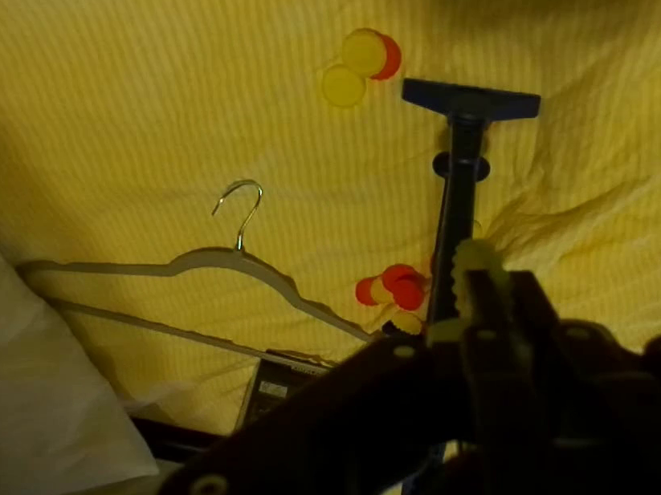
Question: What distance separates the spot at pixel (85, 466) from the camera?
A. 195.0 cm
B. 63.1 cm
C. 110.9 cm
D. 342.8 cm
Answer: B.

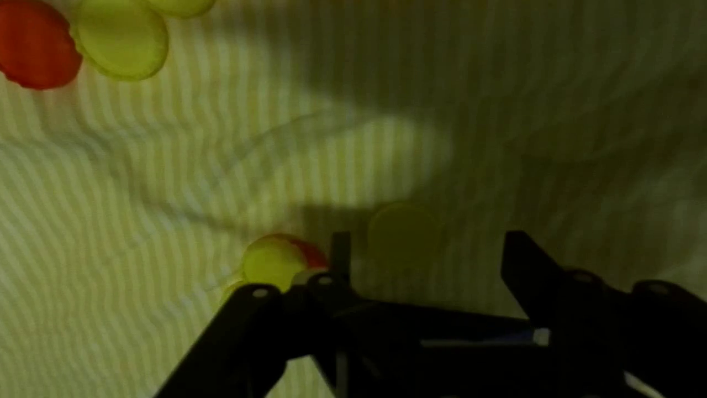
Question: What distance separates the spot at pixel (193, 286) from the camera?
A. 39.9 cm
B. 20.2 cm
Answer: B.

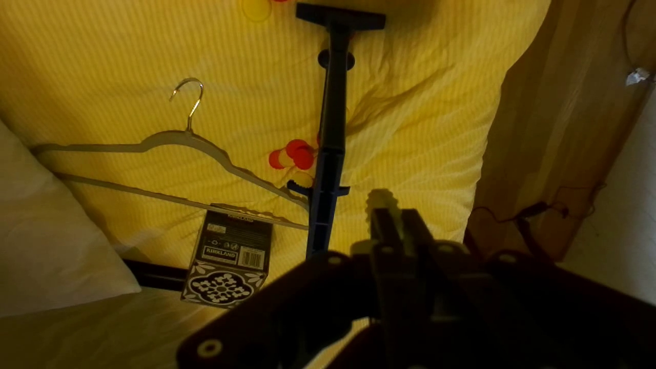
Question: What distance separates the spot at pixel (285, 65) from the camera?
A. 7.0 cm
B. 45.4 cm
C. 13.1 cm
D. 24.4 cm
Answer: B.

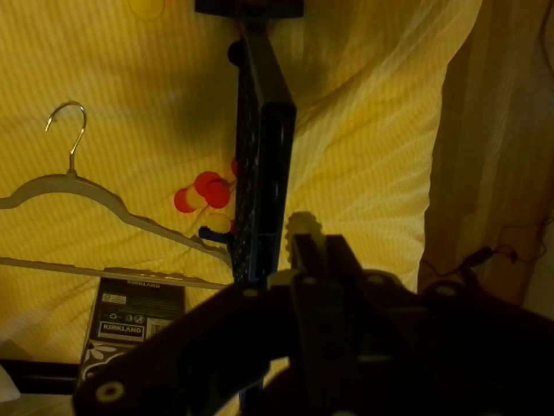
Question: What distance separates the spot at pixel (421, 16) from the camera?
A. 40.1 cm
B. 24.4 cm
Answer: A.

